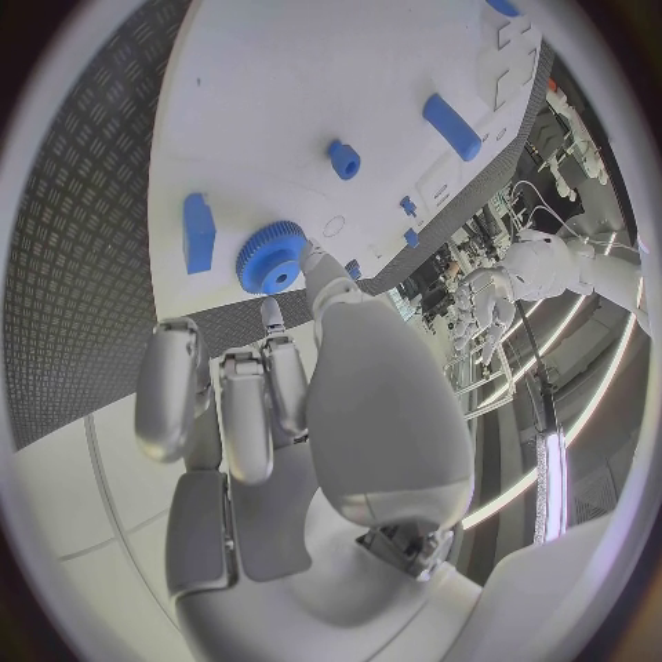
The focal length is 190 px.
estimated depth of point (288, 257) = 0.13m
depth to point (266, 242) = 0.12m
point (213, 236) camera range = 0.07m
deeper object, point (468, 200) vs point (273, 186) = point (468, 200)
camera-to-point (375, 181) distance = 0.14m
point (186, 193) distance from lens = 0.07m
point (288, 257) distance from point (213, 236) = 0.07m
